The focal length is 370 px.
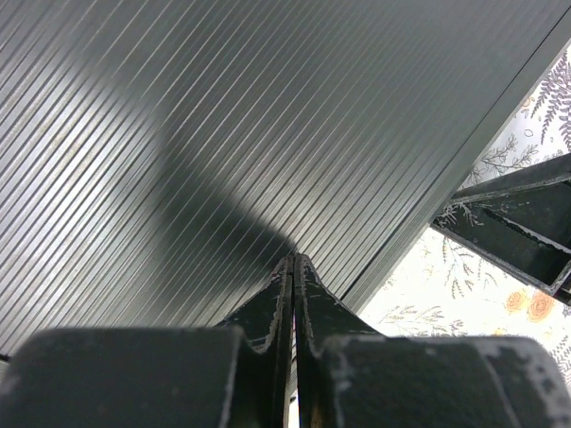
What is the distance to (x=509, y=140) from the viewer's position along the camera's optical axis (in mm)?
298

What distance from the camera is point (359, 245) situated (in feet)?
0.515

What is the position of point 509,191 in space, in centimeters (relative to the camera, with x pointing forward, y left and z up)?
(20.5, -12.7, 1.3)

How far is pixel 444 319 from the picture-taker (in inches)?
12.93

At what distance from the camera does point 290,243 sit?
15.2 centimetres

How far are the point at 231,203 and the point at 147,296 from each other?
0.155 feet

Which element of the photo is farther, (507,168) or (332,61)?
(507,168)

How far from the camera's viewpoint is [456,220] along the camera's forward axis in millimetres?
218

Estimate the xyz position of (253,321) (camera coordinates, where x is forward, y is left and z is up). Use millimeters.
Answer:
(83, 7, -24)

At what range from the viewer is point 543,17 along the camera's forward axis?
0.527 feet

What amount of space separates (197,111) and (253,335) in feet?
0.300

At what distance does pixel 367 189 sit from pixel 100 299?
0.368 feet

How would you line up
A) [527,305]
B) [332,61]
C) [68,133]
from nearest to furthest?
[68,133], [332,61], [527,305]

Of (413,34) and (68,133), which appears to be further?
(413,34)

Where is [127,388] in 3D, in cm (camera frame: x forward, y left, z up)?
(3.2, 1.3, -1.5)

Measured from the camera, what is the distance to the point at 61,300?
13.5 centimetres

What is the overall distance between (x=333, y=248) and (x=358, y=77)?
71 mm

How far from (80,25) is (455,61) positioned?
5.61 inches

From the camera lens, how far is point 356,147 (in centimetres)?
15.3

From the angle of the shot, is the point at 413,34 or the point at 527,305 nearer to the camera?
the point at 413,34

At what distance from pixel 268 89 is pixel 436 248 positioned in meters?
0.222

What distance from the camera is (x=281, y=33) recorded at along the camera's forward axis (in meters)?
0.140

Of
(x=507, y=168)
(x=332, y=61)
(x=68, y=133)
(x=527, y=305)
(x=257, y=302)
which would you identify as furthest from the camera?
(x=527, y=305)
